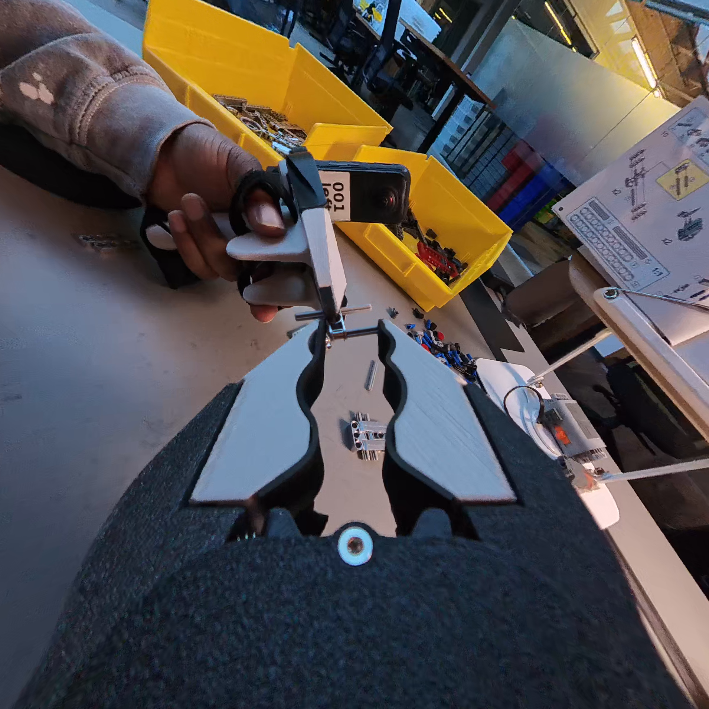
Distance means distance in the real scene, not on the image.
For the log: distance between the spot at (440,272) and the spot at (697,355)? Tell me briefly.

Looks like 32.5 cm.

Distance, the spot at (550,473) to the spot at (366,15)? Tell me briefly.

I get 546.2 cm.

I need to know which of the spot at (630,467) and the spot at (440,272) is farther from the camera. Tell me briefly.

My answer is the spot at (630,467).

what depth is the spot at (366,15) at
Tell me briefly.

The depth is 362.3 cm.

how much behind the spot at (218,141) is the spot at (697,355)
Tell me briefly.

The spot at (697,355) is 6.9 cm farther back.

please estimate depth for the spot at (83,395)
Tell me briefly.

Estimated at 16.6 cm.

